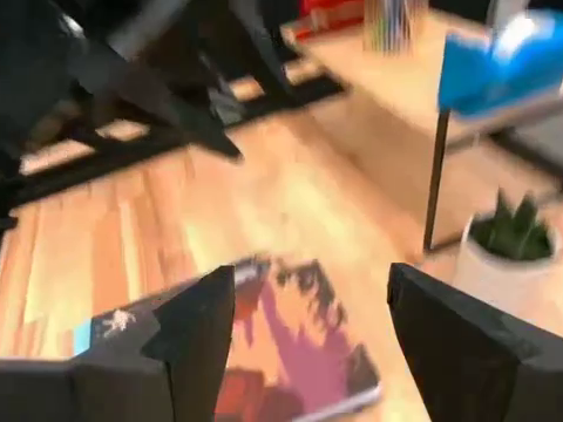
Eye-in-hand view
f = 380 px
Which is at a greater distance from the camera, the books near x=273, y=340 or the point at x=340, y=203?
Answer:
the point at x=340, y=203
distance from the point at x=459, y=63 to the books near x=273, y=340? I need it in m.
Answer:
0.299 m
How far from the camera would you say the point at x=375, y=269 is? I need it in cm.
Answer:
42.7 cm
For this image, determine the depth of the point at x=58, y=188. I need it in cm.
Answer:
65.5 cm
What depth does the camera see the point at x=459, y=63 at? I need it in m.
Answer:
0.336 m
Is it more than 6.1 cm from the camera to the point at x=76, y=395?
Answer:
no
